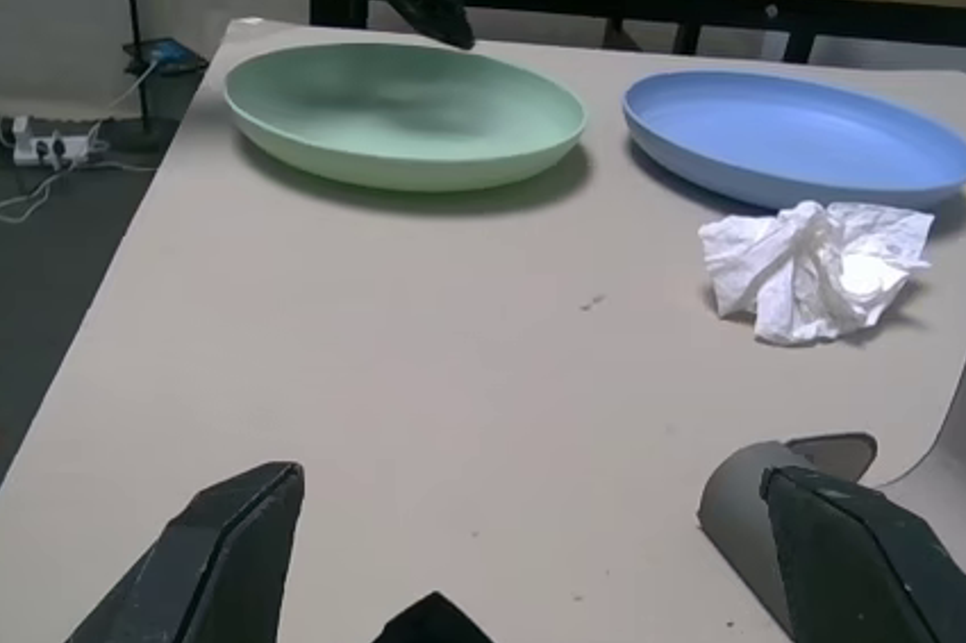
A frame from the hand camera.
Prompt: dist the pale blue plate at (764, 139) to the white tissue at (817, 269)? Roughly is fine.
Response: approx. 218 millimetres

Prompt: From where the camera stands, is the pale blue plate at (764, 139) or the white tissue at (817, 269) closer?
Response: the white tissue

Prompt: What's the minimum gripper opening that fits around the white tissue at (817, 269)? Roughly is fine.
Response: approx. 54 millimetres

